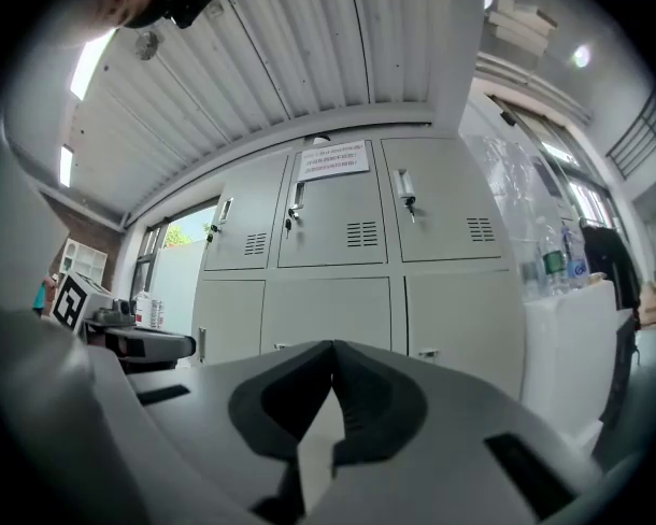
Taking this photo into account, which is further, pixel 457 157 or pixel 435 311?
pixel 457 157

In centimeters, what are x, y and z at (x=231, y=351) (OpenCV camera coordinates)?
(-25.0, 23.1, 35.7)

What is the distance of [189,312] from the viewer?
1433 millimetres

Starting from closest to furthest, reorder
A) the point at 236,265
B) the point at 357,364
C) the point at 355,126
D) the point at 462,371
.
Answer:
the point at 357,364 < the point at 462,371 < the point at 236,265 < the point at 355,126

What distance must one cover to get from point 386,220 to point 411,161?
216 mm

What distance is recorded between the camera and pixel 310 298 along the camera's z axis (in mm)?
348

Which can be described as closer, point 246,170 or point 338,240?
point 338,240

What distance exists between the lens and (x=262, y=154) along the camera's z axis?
1.30 metres

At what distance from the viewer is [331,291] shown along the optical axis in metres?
0.34

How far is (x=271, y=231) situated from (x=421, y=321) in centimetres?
41.8

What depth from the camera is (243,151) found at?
51.57 inches

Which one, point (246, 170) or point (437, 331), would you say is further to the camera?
point (246, 170)

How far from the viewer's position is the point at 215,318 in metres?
0.40

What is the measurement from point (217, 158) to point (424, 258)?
6.716ft

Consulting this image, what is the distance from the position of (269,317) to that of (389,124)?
5.338 ft

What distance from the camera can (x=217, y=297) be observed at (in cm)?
41.6

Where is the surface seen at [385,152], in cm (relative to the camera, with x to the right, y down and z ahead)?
(17.3, -33.4, 41.9)

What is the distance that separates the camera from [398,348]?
0.899 feet

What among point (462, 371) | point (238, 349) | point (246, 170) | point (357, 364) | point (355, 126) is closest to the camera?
point (357, 364)

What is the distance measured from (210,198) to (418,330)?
250.5 cm

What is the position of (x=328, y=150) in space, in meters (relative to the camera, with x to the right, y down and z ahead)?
(0.001, -0.374, 0.476)

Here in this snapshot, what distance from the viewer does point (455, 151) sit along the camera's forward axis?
0.36 metres

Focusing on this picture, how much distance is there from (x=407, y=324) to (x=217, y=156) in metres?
2.13
